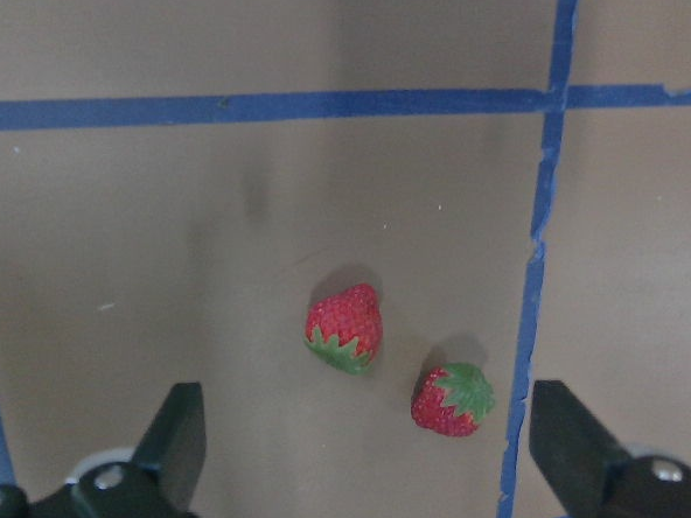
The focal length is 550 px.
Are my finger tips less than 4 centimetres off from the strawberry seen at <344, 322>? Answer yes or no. no
